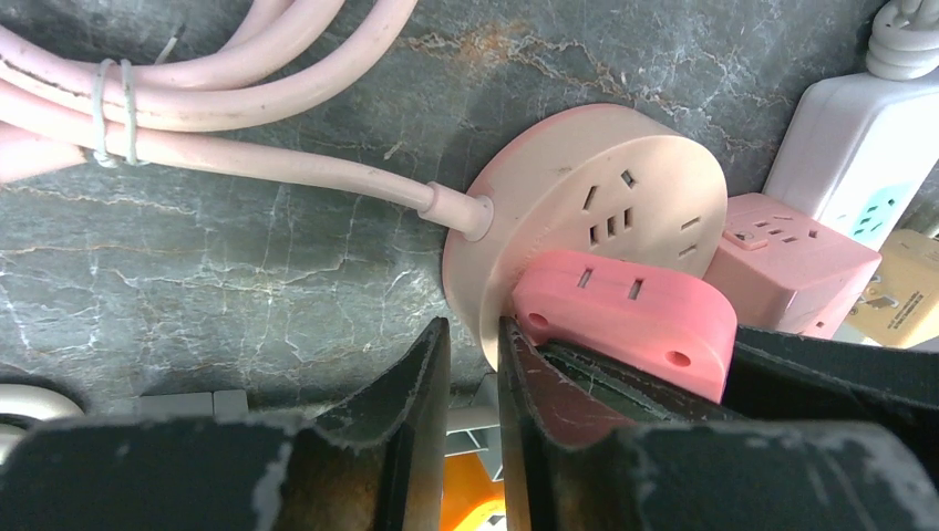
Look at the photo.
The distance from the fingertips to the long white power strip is 16.7 cm.
